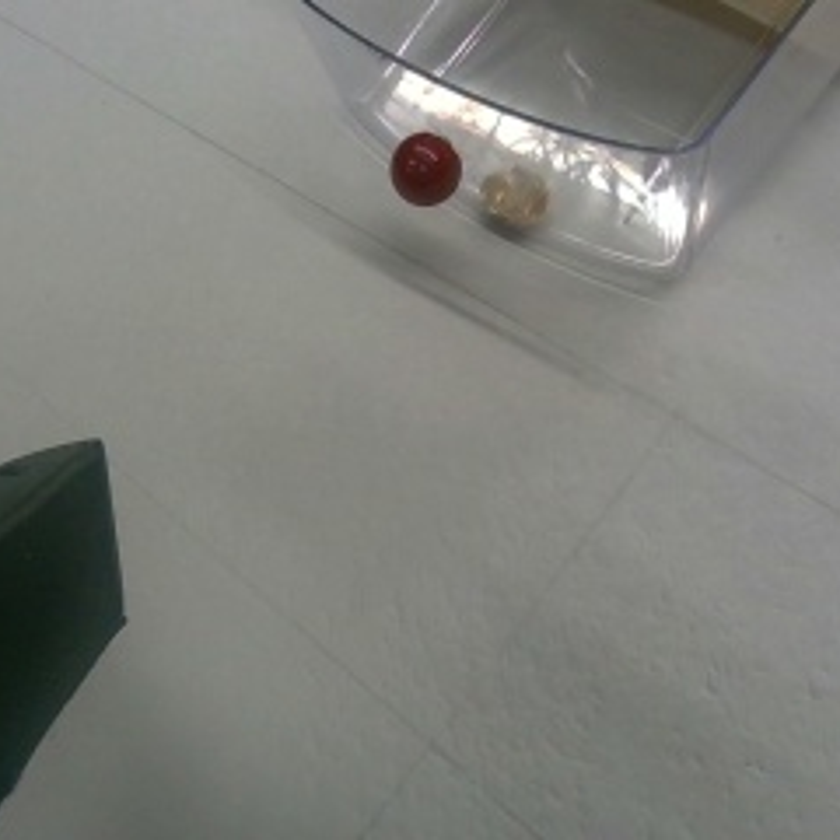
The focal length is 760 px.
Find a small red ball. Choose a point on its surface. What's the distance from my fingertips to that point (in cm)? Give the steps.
Where the fingertips would meet: pixel (482, 463), depth ≈ 11.2 cm
Small red ball: pixel (425, 159), depth ≈ 17.9 cm
Forward = object depth - fingertip depth = 17.9 - 11.2 = 6.7 cm
Right of the fingertips ≈ -0.8 cm
Down from the fingertips ≈ -6.8 cm
Total distance = sqrt(forward^2 + right^2 + down^2) = sqrt(6.7^2 + (-0.8)^2 + (-6.8)^2) = 9.6 cm
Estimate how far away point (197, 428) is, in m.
0.19
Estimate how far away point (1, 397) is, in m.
0.20
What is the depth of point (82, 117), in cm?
25.0
